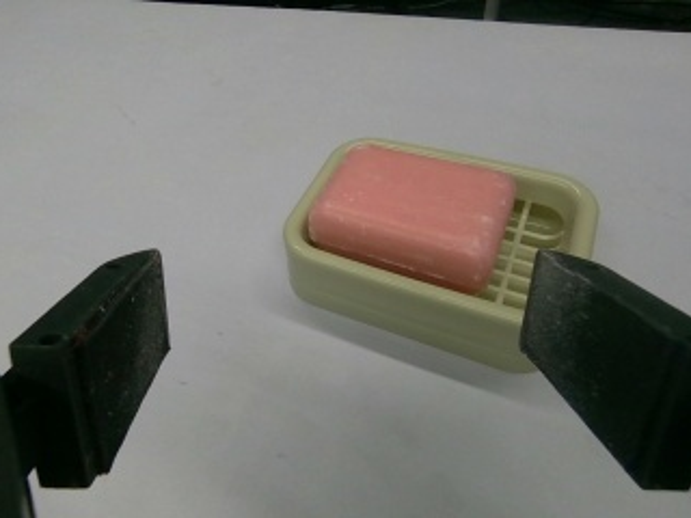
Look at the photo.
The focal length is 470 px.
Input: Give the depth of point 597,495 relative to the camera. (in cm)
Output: 16.6 cm
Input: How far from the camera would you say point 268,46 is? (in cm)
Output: 37.6 cm
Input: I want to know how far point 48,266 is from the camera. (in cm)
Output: 24.7 cm
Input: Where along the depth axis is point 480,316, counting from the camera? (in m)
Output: 0.177 m
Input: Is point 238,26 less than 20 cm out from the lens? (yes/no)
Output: no
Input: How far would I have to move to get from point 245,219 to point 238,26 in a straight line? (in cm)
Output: 23.5 cm
